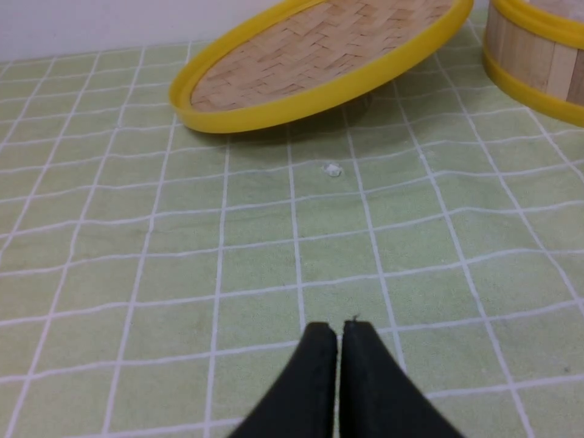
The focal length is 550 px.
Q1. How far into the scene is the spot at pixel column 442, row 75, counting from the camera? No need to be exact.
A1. ~483 millimetres

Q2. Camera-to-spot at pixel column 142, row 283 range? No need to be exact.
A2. ~334 millimetres

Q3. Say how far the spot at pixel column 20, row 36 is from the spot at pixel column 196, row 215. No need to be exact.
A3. ~362 millimetres

